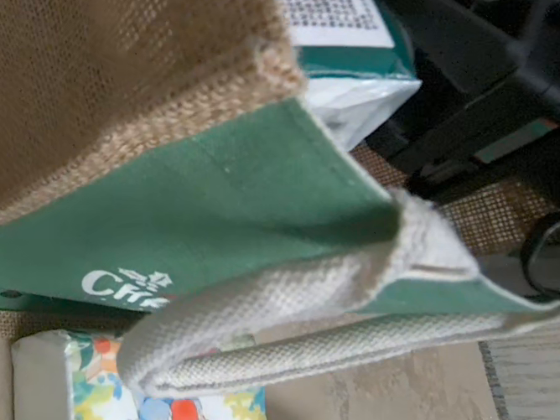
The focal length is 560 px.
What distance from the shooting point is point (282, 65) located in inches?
3.24

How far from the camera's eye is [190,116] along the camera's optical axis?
0.302 ft

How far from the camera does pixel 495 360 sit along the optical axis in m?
0.807

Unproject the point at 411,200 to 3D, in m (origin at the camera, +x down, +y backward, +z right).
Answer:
(-0.002, -0.132, 0.025)

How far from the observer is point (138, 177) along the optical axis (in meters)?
0.121

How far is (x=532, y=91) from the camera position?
0.174m

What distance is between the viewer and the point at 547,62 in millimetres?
173

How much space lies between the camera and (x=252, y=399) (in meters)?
0.336

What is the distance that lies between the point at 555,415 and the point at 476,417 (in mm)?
122

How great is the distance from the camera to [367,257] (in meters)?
0.135

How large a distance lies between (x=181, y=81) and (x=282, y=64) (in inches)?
0.68

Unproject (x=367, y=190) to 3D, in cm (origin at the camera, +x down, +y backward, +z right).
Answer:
(-0.4, -12.2, 1.5)

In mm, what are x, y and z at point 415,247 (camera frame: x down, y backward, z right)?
(7, -137, 27)

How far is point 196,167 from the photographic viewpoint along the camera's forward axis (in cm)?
11.6
